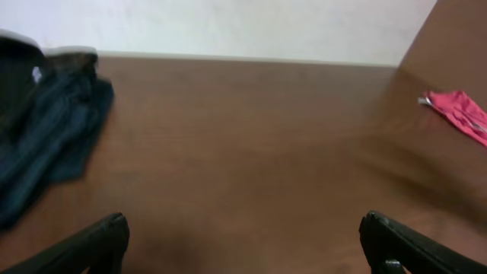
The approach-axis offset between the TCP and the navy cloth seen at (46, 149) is 13 centimetres.
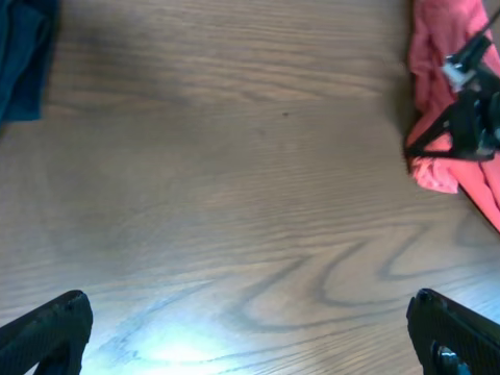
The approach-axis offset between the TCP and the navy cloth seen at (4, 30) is 20 centimetres.
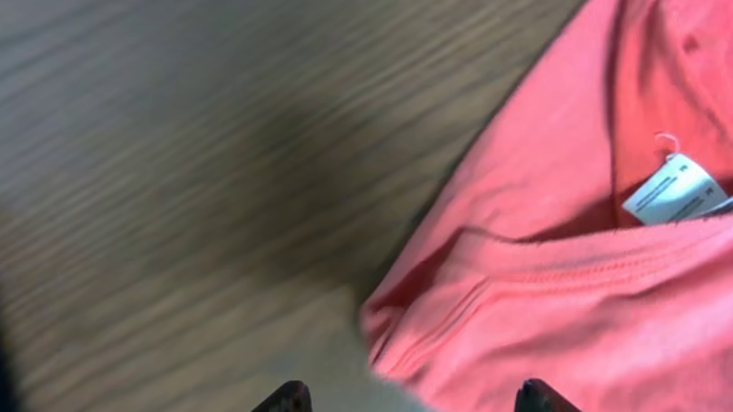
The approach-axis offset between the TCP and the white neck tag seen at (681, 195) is 11 centimetres.
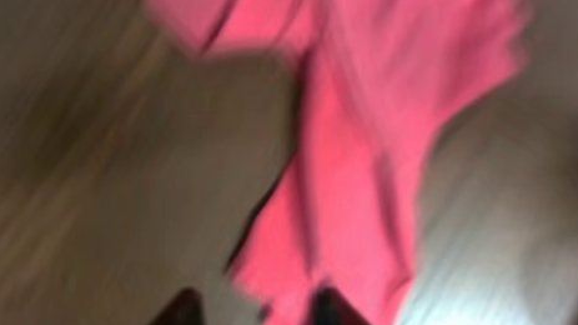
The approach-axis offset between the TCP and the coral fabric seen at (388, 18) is 28 centimetres.
